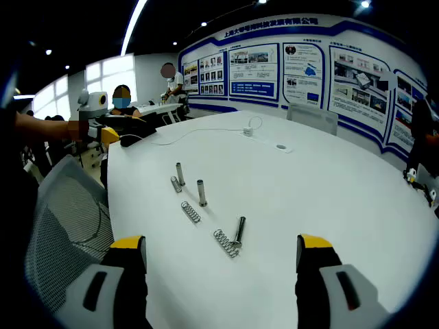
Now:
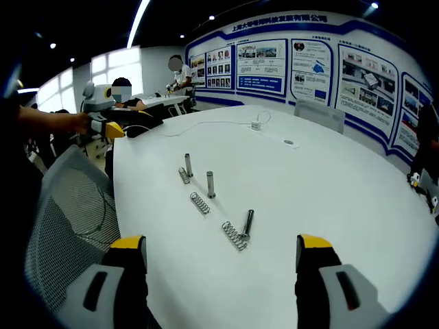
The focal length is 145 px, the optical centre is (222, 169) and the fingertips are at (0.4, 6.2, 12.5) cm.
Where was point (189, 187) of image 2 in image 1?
[181, 196]
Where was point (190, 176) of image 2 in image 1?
[182, 185]
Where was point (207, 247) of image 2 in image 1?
[199, 255]
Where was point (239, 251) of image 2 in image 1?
[231, 259]
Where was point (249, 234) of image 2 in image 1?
[241, 241]
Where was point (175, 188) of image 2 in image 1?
[167, 197]
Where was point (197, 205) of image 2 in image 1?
[188, 214]
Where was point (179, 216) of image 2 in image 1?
[171, 225]
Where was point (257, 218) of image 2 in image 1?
[249, 224]
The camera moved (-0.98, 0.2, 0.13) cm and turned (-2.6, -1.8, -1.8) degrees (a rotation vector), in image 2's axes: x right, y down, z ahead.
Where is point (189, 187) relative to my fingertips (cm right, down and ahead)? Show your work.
In image 1: (181, 196)
Lens distortion: small
With the camera's turn undone = (181, 196) rotated by (2.6, 1.8, 1.8) degrees = (185, 188)
Parallax in x = 185 - 189 = -4 px, too small to triangulate
Estimated depth ≈ 31.2 cm
Right of the camera = (x - centre x) · depth / focal length = (189 - 222) · 31.2 / 145 = -7.1 cm
Down from the camera = (y - centre y) · depth / focal length = (187 - 169) · 31.2 / 145 = 3.9 cm
From the fingertips = (right, down, depth) - fingertips = (-7.1, 3.9, 31.2) - (0.4, 6.2, 12.5) = (-7.5, -2.3, 18.7) cm
Between the fingers? no
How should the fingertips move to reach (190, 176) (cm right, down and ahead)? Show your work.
In image 1: (182, 185)
Lens distortion: small
With the camera's turn undone = (182, 185) rotated by (2.6, 1.8, 1.8) degrees = (187, 177)
Parallax in x = 187 - 190 = -3 px, too small to triangulate
Estimated depth ≈ 34.4 cm
Right of the camera = (x - centre x) · depth / focal length = (190 - 222) · 34.4 / 145 = -7.6 cm
Down from the camera = (y - centre y) · depth / focal length = (176 - 169) · 34.4 / 145 = 1.7 cm
From the fingertips = (right, down, depth) - fingertips = (-7.6, 1.7, 34.4) - (0.4, 6.2, 12.5) = (-8.0, -4.5, 21.9) cm
Between the fingers? no
